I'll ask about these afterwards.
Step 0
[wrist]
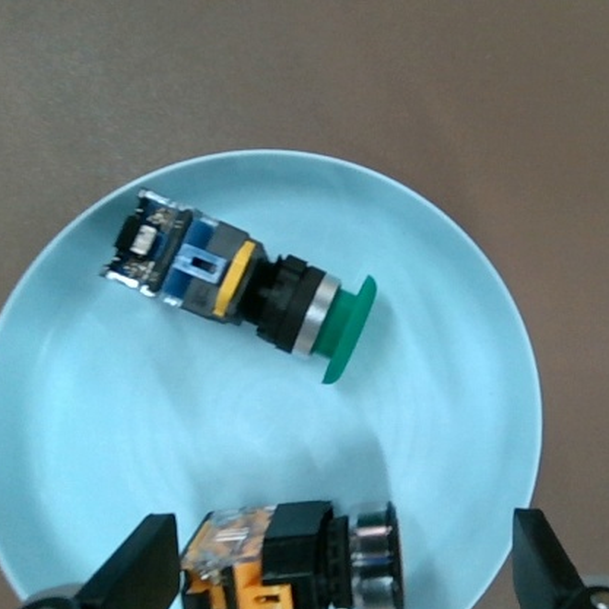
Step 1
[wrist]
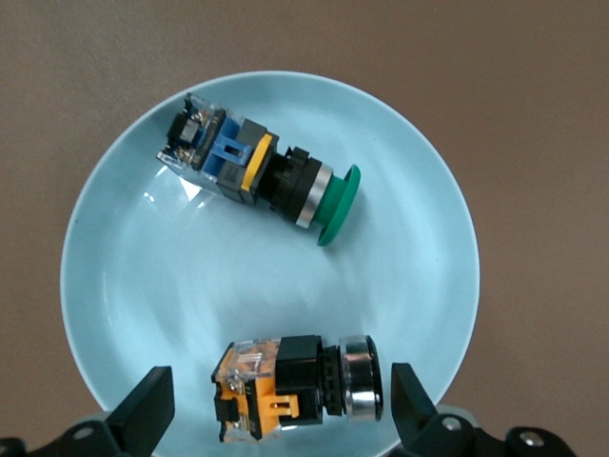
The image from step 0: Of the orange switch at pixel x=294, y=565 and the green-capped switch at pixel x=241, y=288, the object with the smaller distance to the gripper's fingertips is the orange switch.
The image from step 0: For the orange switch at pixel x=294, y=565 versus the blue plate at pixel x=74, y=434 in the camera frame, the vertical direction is down.
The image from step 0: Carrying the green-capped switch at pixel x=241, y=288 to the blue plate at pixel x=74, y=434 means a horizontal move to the left in the frame.
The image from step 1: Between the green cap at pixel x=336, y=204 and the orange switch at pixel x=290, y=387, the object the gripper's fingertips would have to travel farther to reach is the green cap.
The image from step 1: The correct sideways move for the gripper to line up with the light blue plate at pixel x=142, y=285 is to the left.
